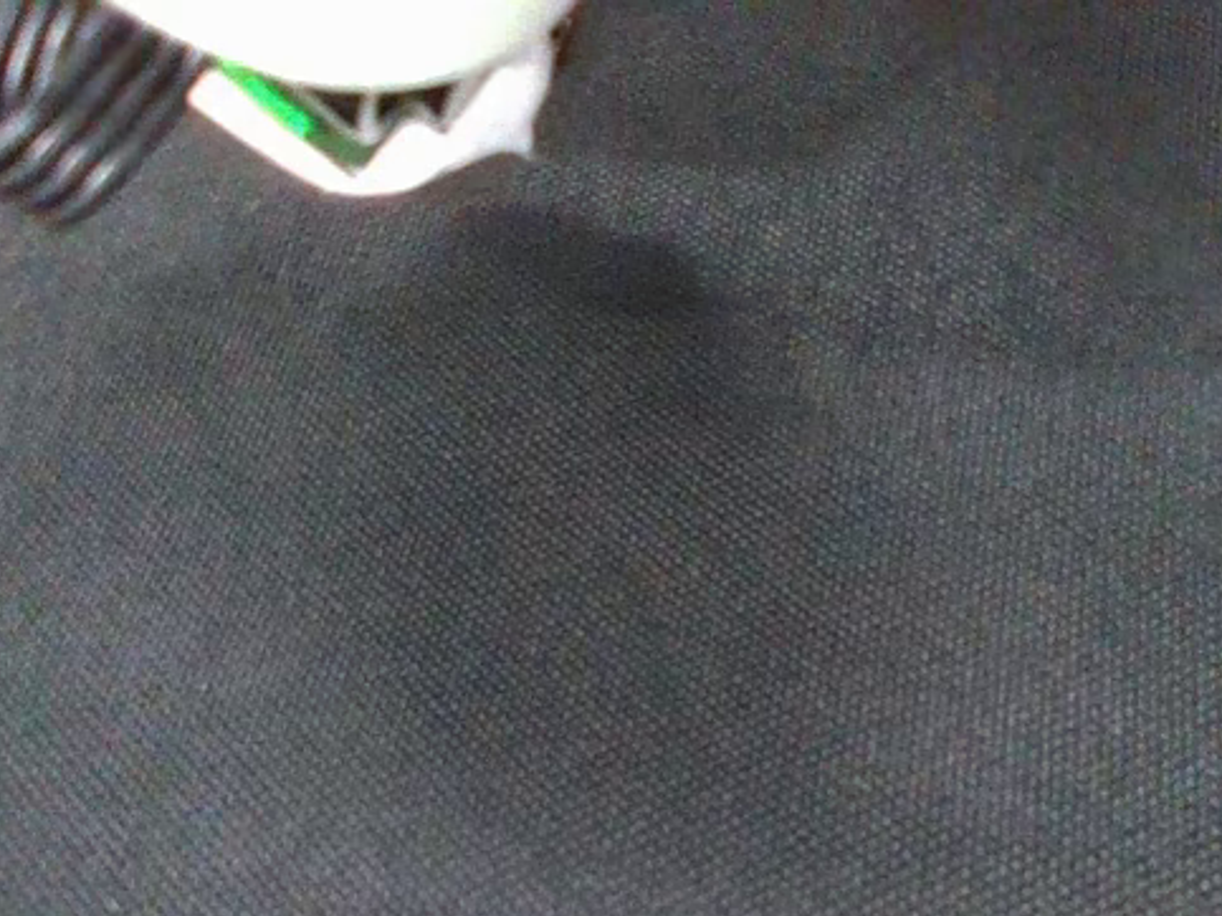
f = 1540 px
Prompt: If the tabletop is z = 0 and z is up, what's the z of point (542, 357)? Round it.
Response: ~0cm.

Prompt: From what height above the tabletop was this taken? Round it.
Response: ~10cm.

